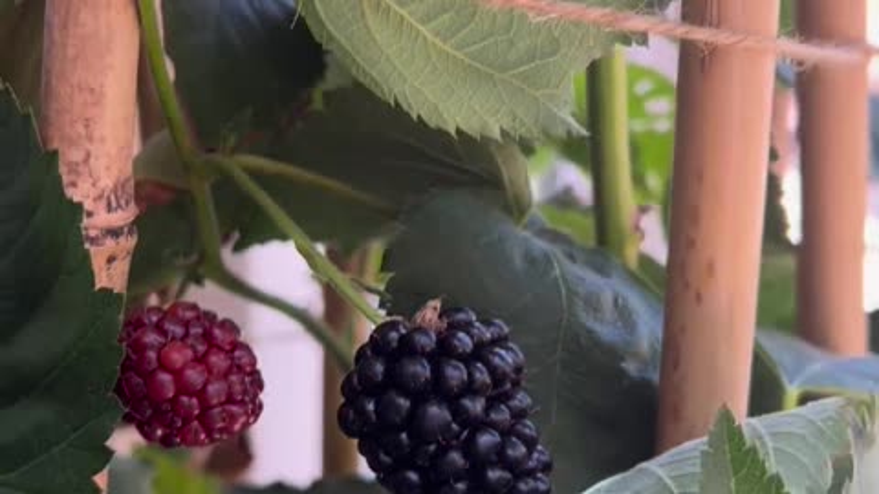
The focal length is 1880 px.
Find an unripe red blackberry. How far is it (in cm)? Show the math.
Pixel: (187, 375)
Edge pixels: (125, 321), (242, 429)
Apparent span = √((242 − 125)² + (429 − 321)²) = 159 px
Physical span ≈ 2.2 cm
Depth = focal length × physical span ÷ apparent span = 1880 × 2.2 ÷ 159 = 26.0 cm
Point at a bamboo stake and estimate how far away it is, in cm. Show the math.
Pixel: (334, 375)
Edge pixels: (336, 476), (345, 257)
Apparent span = √((345 − 336)² + (476 − 257)²) = 219 px
Physical span ≈ 4.1 cm
Depth = focal length × physical span ÷ apparent span = 1880 × 4.1 ÷ 219 = 35.2 cm
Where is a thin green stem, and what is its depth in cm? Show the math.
Pixel: (612, 158)
Edge pixels: (605, 57), (623, 262)
Apparent span = √((623 − 605)² + (262 − 57)²) = 206 px
Physical span ≈ 3.3 cm
Depth = focal length × physical span ÷ apparent span = 1880 × 3.3 ÷ 206 = 30.1 cm
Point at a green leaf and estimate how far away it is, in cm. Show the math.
Pixel: (361, 169)
Edge pixels: (145, 176), (526, 161)
Apparent span = √((526 − 145)² + (176 − 161)²) = 381 px
Physical span ≈ 6.3 cm
Depth = focal length × physical span ÷ apparent span = 1880 × 6.3 ÷ 381 = 31.1 cm
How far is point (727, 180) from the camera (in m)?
0.258
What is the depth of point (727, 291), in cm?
26.1
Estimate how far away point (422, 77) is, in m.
0.259
